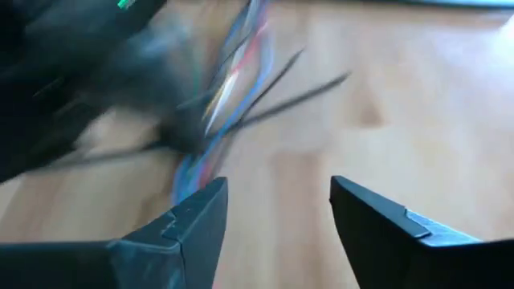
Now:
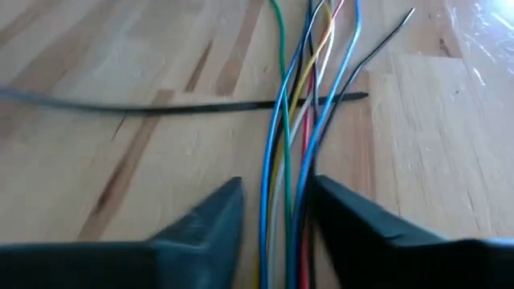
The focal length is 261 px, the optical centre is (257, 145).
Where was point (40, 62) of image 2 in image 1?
[32, 196]
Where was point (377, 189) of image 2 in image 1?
[320, 276]
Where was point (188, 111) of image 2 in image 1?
hidden
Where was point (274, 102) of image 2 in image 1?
hidden
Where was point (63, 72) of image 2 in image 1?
[55, 204]
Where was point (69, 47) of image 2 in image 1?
[55, 176]
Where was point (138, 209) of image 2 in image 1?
out of view
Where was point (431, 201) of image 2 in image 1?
hidden
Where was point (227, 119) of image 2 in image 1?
hidden
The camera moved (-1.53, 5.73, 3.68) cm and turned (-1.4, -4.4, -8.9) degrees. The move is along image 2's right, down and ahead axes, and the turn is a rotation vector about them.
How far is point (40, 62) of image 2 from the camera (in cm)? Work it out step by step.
In image 1: (32, 196)
Lens distortion: small
Without the rotation = (32, 196) rotated by (1.4, 4.4, 8.9) degrees = (61, 155)
Shift in y = 155 − 62 = 93 px
Pixels from centre = 155 − 145 = 10 px
Depth = (focal length × move down − pixels from centre × move ahead) ÷ shift = (261 × 5.73 − 10 × 3.68) ÷ 93 = (1495.53 − 36.8) ÷ 93 = 1458.73 ÷ 93 = 15.7 cm
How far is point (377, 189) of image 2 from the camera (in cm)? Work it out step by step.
In image 1: (320, 276)
Lens distortion: small
Without the rotation = (320, 276) rotated by (1.4, 4.4, 8.9) degrees = (320, 280)
Shift in y = 280 − 189 = 91 px
Pixels from centre = 280 − 145 = 135 px
Depth = (focal length × move down − pixels from centre × move ahead) ÷ shift = (261 × 5.73 − 135 × 3.68) ÷ 91 = (1495.53 − 496.8) ÷ 91 = 998.73 ÷ 91 = 11.0 cm
